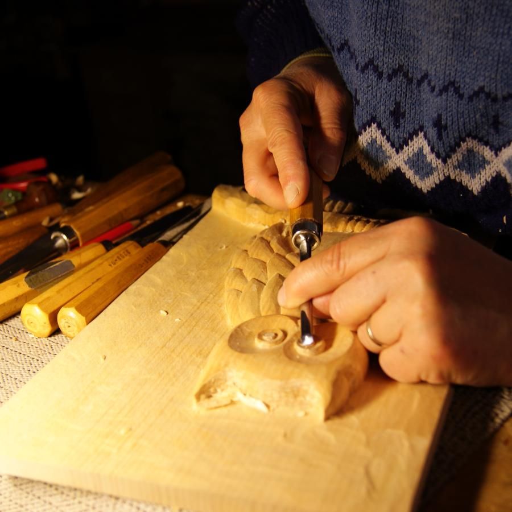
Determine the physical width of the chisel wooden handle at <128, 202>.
1.2 inches.
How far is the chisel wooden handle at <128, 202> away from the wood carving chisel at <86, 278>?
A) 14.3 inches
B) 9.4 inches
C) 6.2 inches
C)
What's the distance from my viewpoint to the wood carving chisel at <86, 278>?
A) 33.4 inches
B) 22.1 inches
A)
